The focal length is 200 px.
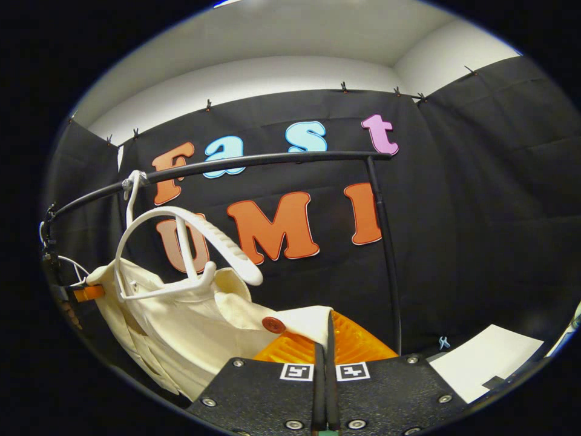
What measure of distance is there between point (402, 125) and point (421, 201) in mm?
524

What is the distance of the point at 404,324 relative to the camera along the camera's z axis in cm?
78.3

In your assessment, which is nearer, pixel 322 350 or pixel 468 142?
pixel 322 350

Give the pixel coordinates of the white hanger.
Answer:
(183,241)

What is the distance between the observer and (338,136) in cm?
85.8

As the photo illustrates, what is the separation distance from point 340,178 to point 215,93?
1077 mm

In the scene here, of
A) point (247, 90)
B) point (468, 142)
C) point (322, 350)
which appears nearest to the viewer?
point (322, 350)

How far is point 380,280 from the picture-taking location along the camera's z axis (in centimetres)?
80.5

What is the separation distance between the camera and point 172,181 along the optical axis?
2.801ft

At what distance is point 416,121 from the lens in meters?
0.85

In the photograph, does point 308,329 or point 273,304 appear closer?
point 308,329

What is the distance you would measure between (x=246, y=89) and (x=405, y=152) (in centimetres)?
107.5

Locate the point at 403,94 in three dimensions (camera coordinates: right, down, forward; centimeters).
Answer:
(72.0, -98.8, 88.9)

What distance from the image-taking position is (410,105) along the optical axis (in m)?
0.87

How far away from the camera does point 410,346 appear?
2.518 ft

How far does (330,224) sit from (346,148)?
0.43 metres

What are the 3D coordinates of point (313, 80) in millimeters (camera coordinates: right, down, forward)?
(99, -1036, 962)

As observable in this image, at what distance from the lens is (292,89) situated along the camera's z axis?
95.3 centimetres
